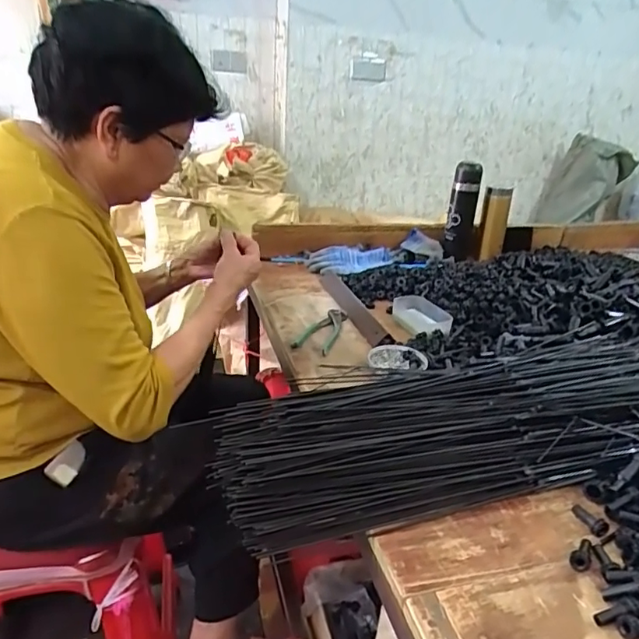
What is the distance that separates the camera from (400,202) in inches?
107.93

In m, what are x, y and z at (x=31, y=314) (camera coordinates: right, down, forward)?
(-0.336, -0.006, 0.623)

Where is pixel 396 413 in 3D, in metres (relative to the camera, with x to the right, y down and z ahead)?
(0.089, 0.109, 0.609)

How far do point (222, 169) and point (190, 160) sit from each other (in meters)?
0.14

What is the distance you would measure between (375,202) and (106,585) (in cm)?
225.7

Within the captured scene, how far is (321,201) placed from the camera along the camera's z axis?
284.1 centimetres

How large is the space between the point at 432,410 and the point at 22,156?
1.925ft

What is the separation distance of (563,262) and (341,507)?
33.51 inches

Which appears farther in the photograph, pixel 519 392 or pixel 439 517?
pixel 519 392

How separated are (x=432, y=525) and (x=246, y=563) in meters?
0.47

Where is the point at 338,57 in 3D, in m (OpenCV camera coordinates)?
(0.086, -1.189, 2.448)

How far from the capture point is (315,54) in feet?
7.94

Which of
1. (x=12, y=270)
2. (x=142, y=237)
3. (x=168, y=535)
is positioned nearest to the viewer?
(x=12, y=270)

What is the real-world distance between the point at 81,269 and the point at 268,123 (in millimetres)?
2298

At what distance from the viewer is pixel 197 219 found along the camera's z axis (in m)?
1.97

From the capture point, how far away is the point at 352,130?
254.6 cm

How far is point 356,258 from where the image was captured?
1.20 meters

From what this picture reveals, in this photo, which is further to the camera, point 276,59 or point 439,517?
point 276,59

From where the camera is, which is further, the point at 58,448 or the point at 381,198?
the point at 381,198

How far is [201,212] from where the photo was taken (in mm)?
1987

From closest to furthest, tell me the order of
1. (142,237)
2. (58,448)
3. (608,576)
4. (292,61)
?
(608,576), (58,448), (142,237), (292,61)

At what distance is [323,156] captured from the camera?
2553 mm

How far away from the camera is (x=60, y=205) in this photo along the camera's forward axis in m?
0.64
